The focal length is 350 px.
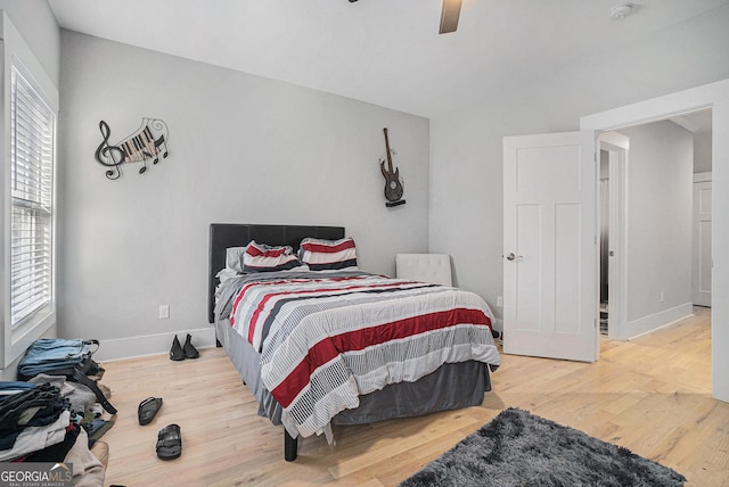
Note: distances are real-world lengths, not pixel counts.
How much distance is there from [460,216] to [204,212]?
2978mm

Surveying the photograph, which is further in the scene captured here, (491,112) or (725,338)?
(491,112)

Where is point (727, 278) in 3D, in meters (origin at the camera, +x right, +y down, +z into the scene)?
(2.49, 0.24, 2.41)

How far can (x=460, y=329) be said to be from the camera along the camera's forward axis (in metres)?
2.19

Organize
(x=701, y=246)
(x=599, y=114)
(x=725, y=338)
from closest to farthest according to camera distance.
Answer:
(x=725, y=338) < (x=599, y=114) < (x=701, y=246)

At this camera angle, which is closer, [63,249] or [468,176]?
[63,249]

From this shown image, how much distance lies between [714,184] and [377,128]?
10.5 ft

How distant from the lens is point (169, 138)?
10.6 feet

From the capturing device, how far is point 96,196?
2957 mm

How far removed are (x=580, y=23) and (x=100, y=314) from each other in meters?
4.54

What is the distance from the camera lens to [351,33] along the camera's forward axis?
2869 millimetres

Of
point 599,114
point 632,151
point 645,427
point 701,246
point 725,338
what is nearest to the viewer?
point 645,427

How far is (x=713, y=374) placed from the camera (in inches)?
96.5

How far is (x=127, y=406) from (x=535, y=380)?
2.88 metres

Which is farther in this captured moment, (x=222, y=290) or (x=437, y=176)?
(x=437, y=176)

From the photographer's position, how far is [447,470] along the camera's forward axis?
1617mm

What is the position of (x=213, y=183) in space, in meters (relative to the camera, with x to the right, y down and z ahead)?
(-1.47, -0.58, 3.43)

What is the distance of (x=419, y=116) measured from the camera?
4793mm

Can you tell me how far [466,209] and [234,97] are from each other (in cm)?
293

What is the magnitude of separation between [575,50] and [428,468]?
3497 mm

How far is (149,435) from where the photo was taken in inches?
75.9

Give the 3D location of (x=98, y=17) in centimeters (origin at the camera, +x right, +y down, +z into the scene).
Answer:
(-203, -173, 268)

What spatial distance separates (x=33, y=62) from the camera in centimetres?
212
